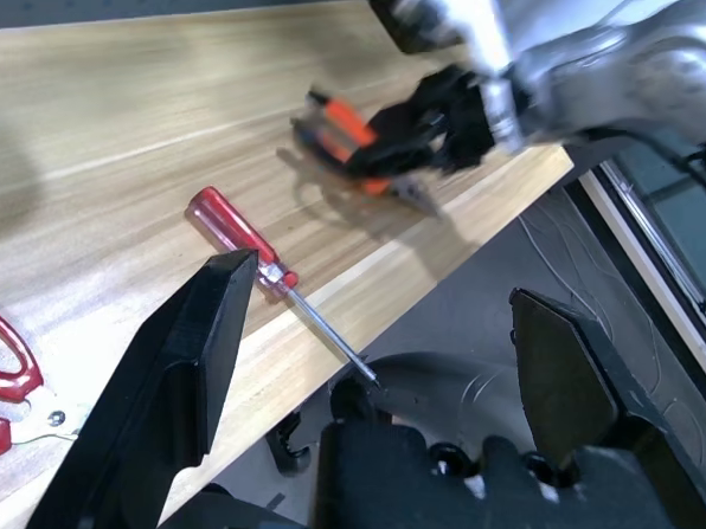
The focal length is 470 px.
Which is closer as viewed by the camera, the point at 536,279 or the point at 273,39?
the point at 273,39

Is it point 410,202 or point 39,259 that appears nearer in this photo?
point 39,259

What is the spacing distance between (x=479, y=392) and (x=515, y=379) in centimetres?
3.8

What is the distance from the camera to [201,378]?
3.19 inches

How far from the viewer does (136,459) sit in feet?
0.221

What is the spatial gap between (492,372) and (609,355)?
1.282 feet

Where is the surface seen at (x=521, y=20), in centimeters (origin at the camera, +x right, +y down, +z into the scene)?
(31.2, -45.2, 85.3)

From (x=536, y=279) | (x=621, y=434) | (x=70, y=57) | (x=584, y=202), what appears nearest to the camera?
(x=621, y=434)

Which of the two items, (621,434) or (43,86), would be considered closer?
(621,434)

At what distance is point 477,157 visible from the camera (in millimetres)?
316

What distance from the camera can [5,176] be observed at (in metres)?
0.254

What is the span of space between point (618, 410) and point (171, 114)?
322 millimetres

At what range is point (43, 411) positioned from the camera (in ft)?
0.725

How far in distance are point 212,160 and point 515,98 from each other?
204 mm

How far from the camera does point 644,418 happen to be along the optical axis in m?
0.080

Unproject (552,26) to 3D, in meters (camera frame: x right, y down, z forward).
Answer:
(0.354, -0.423, 0.818)

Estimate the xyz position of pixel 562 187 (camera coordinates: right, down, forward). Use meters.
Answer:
(0.832, -0.308, 1.845)

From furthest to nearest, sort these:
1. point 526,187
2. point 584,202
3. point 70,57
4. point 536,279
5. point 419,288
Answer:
point 584,202, point 536,279, point 526,187, point 419,288, point 70,57

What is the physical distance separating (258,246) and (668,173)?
2012 mm

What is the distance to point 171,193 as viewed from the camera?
0.300 metres

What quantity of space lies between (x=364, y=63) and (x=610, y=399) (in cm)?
43.6

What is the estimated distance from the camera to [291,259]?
329 mm

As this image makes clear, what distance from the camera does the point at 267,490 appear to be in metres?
0.830
